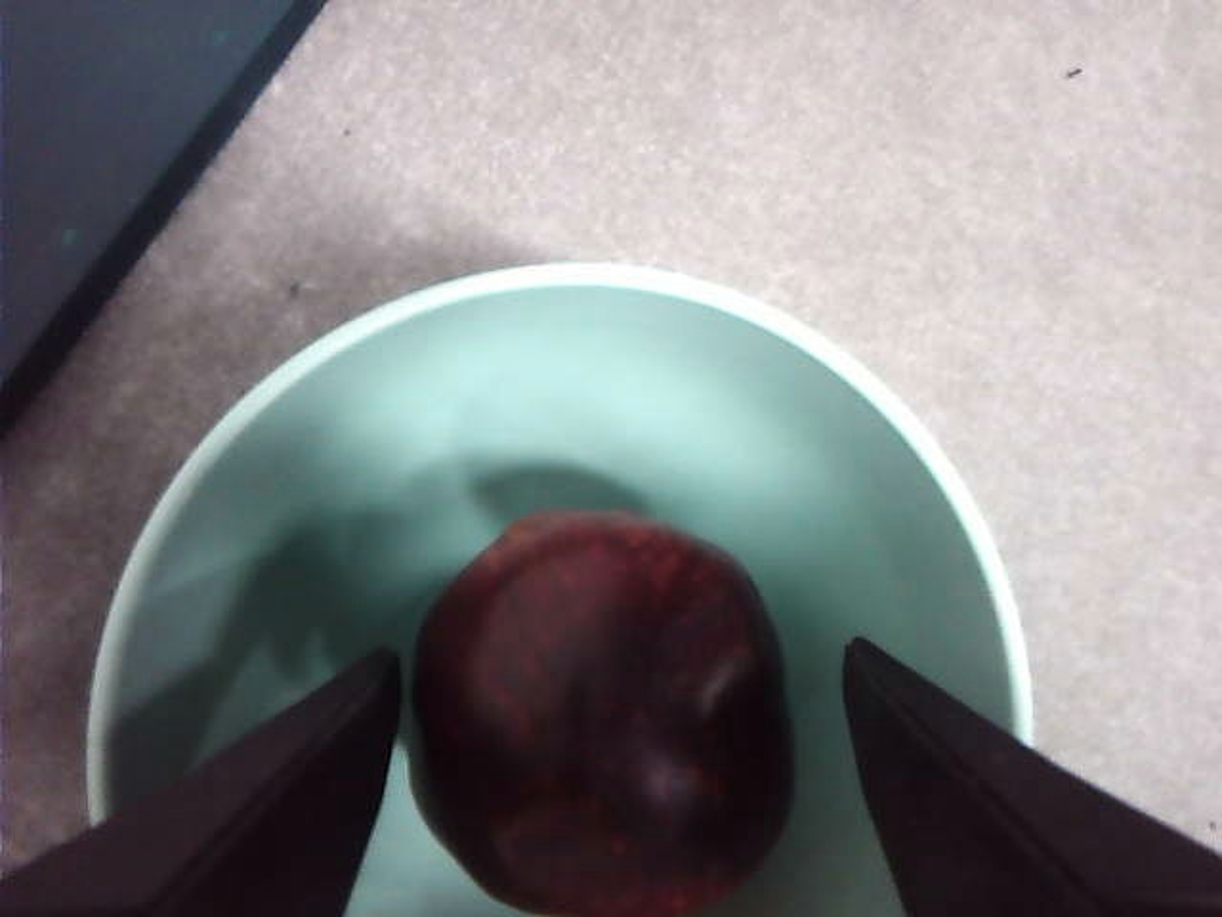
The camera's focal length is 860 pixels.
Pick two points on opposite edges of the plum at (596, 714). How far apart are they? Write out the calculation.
Real size ≈ 5.1 cm
Endpoints: (415, 714), (787, 714)
Size in the image = 787 - 415 = 372 px
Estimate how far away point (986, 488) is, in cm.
18.3
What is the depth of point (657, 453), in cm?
15.9
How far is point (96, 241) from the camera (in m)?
0.164
